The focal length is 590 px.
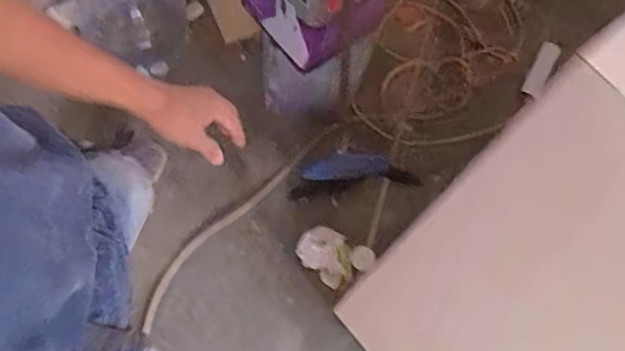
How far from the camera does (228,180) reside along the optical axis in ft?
4.923

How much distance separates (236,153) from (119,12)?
0.443 m

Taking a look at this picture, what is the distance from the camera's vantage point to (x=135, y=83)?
646 mm

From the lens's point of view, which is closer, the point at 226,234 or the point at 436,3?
the point at 226,234

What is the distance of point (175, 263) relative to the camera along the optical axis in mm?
1421

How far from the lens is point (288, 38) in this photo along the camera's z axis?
1168 mm

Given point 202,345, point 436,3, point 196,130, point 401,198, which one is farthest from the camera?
point 436,3

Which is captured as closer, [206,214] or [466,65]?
[206,214]

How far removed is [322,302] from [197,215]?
0.374 meters

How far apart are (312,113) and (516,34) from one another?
692 millimetres

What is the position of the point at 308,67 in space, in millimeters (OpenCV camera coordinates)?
(-8, -218, 1196)

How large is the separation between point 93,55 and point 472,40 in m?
1.285

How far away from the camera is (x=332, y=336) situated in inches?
54.52

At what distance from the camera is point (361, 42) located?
1232mm

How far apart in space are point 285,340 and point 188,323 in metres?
0.228

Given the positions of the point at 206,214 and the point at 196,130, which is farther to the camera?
the point at 206,214

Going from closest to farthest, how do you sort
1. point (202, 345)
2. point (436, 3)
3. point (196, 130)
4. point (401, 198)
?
point (196, 130) → point (202, 345) → point (401, 198) → point (436, 3)

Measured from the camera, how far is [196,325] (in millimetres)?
1383

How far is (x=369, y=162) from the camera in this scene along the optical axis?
5.039ft

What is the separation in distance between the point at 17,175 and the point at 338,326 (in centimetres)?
109.2

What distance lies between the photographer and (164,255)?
55.86 inches

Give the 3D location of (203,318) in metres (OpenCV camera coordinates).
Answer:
(-0.256, 0.336, 1.391)

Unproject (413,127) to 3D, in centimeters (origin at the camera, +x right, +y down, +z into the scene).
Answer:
(26.7, -12.8, 157.2)
